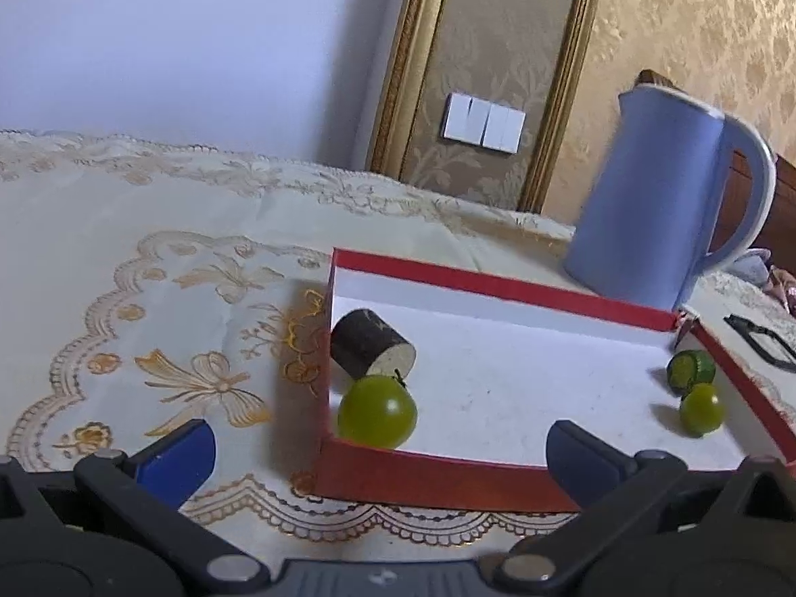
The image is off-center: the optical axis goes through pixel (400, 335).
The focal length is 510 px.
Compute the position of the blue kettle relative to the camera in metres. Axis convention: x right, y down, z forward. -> (0.276, -0.101, 0.439)
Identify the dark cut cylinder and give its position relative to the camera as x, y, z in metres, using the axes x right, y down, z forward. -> (-0.005, 0.022, 0.248)
